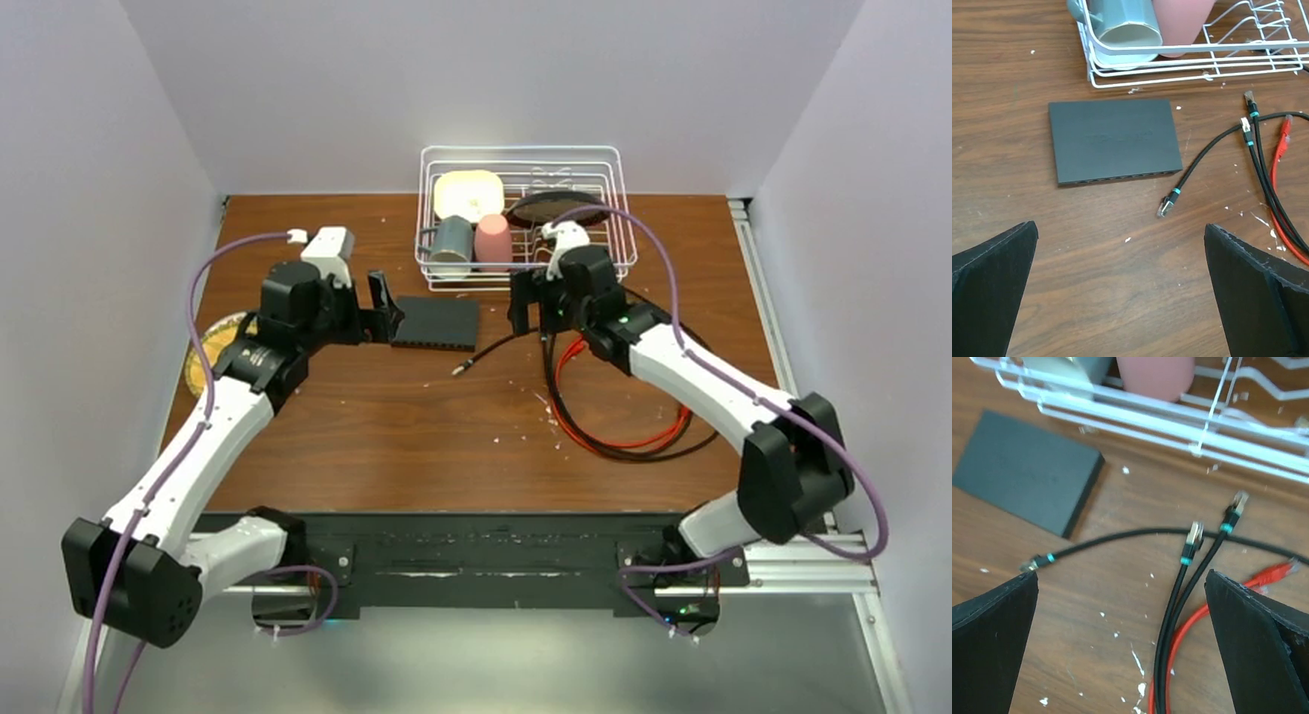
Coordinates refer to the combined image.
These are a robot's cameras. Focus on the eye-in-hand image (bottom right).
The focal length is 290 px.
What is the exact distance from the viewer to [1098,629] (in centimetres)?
31.1

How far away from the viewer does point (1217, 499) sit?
310 millimetres

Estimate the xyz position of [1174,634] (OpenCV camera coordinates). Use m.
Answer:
(0.044, 0.099, 0.293)

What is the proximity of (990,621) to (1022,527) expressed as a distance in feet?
0.856

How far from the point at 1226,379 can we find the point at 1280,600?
0.787ft

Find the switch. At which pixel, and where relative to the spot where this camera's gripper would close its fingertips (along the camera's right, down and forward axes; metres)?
(1027, 473), offset (-0.109, -0.089, 0.172)

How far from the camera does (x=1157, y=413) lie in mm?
319

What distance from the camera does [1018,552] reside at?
0.337 m

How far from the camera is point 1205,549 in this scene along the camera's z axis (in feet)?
0.998

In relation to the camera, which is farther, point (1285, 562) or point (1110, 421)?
point (1110, 421)

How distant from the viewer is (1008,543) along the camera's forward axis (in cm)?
34.0

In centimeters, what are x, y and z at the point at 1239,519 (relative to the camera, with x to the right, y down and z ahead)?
(11.2, -1.6, 30.3)

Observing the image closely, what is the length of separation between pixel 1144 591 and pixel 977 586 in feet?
0.656

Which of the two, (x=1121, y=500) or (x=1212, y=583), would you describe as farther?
(x=1121, y=500)

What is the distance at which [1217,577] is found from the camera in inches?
5.41

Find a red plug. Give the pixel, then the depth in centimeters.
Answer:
(1281,571), 27.9 centimeters

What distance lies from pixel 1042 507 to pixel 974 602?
0.739ft

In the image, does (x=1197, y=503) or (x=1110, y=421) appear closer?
(x=1197, y=503)

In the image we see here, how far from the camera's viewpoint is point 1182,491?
0.316m
